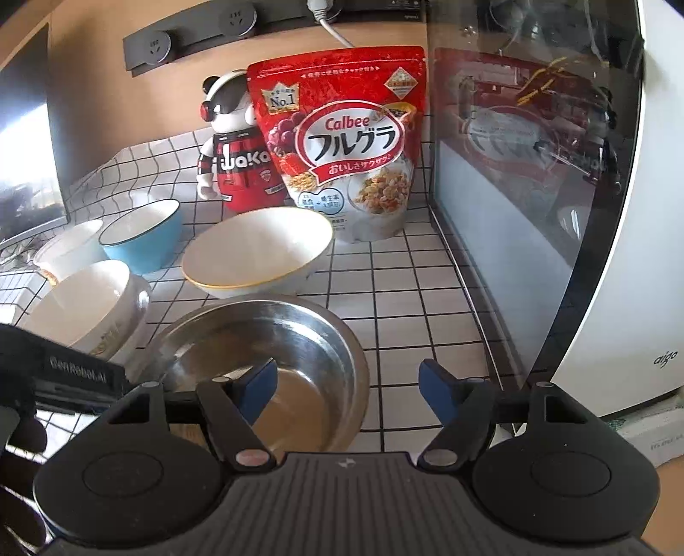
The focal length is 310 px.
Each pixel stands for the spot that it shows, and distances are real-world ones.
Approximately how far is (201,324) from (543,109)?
0.270 metres

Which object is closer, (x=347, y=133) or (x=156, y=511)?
(x=156, y=511)

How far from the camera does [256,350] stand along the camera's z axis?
0.807 feet

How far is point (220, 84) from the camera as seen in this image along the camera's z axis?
1.032 ft

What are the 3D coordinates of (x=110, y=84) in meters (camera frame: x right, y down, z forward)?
(-0.444, -0.380, 0.380)

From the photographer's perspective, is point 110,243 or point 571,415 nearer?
point 571,415

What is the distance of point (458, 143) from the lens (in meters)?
0.298

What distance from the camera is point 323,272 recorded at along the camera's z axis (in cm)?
36.7

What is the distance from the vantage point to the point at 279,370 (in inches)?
9.88

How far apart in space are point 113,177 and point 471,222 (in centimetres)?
62.6

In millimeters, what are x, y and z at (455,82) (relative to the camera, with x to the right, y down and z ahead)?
(113, -212, 269)

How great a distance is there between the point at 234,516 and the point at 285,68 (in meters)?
0.394

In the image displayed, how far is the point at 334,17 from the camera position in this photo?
0.324 meters

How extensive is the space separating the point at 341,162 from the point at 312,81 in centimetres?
10.9

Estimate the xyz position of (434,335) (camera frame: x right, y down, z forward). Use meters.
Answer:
(0.078, 0.043, 0.277)

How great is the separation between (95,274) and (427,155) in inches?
18.42

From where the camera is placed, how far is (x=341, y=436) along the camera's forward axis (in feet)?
0.465

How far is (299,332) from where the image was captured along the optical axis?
234 millimetres

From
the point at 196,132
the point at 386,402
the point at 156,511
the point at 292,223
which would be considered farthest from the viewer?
the point at 196,132

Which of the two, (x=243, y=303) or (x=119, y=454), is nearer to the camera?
(x=119, y=454)

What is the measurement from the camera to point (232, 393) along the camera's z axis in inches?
3.47

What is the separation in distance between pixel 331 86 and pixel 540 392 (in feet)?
1.229

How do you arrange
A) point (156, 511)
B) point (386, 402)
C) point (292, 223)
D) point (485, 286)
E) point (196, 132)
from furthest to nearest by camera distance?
point (196, 132) > point (292, 223) > point (485, 286) > point (386, 402) > point (156, 511)
